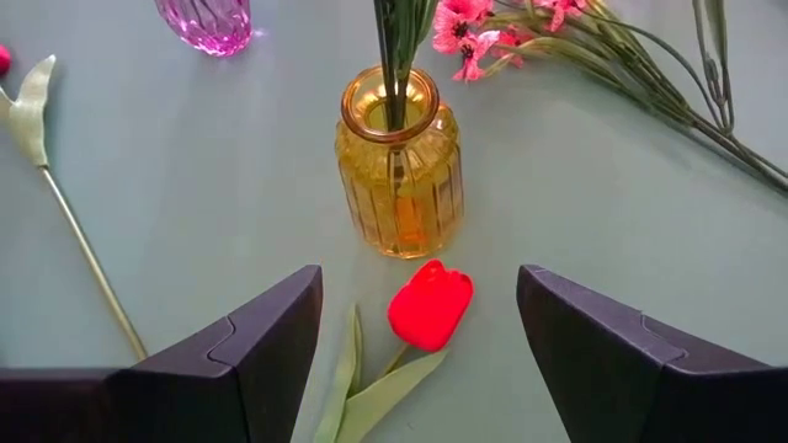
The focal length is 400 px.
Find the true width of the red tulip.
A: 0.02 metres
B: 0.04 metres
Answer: B
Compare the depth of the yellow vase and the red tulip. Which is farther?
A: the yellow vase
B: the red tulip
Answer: B
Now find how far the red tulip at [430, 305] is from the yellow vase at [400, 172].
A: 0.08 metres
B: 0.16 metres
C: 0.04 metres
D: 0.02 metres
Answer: A
